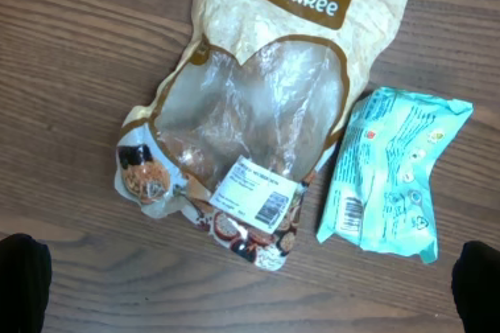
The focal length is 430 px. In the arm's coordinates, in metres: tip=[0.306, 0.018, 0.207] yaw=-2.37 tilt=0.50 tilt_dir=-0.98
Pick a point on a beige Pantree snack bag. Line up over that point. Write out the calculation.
Beige Pantree snack bag: at (224, 147)
Going straight down, the gripper lands at: (219, 171)
Error right in the image ≈ 0.003 m
Error up in the image ≈ 0.016 m
Image right, in the arm's axes = (cos(yaw), sin(yaw)) = (cos(-2.37), sin(-2.37)) = (-0.717, -0.697)
Image up, in the arm's axes = (-sin(yaw), cos(yaw)) = (0.697, -0.717)
Move = error right * image right + error up * image up = 0.003 * (-0.717, -0.697) + 0.016 * (0.697, -0.717) = (0.009, -0.014) m
New position = tip + move = (0.306, 0.018) + (0.009, -0.014) = (0.315, 0.004) m
Length of the move = sqrt(0.009^2 + (-0.014)^2) = 0.017 m
Lined up before moving (within 0.02 m)? 0.017 < 0.02, so yes
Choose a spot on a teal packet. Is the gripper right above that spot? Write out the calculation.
Teal packet: at (403, 127)
Going straight down, the gripper lands at: (219, 171)
Error right in the image ≈ 0.121 m
Error up in the image ≈ 0.029 m
Image right, in the arm's axes = (cos(yaw), sin(yaw)) = (cos(-2.37), sin(-2.37)) = (-0.717, -0.697)
Image up, in the arm's axes = (-sin(yaw), cos(yaw)) = (0.697, -0.717)
Move = error right * image right + error up * image up = 0.121 * (-0.717, -0.697) + 0.029 * (0.697, -0.717) = (-0.067, -0.105) m
New position = tip + move = (0.306, 0.018) + (-0.067, -0.105) = (0.239, -0.087) m
Length of the move = sqrt((-0.067)^2 + (-0.105)^2) = 0.125 m
Lined up (within 0.02 m)? 0.125 >= 0.02, so no
